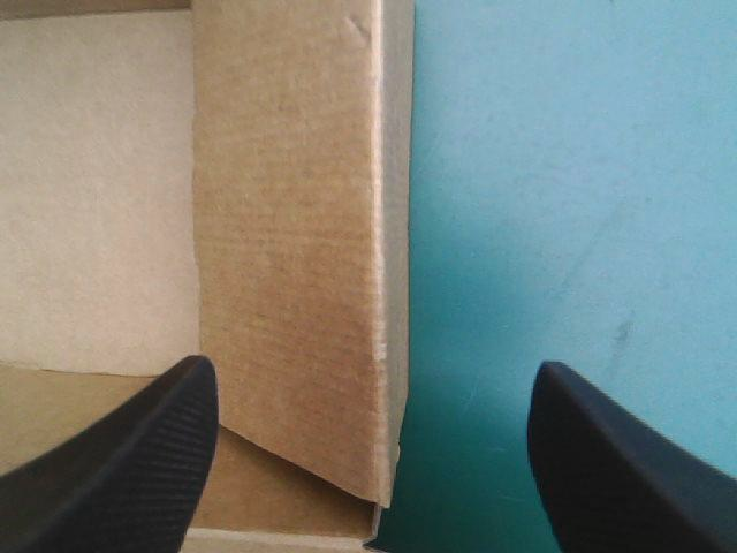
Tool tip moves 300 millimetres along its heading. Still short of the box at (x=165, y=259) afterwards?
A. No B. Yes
A. No

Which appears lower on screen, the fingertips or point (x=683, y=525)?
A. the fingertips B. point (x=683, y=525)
B. point (x=683, y=525)

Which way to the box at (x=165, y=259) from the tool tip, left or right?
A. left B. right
A. left

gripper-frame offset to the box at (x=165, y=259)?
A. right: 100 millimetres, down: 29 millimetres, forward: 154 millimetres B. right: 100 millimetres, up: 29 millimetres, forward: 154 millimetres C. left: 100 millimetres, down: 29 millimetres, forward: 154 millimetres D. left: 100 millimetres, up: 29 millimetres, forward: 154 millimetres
C. left: 100 millimetres, down: 29 millimetres, forward: 154 millimetres

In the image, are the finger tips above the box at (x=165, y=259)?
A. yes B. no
B. no

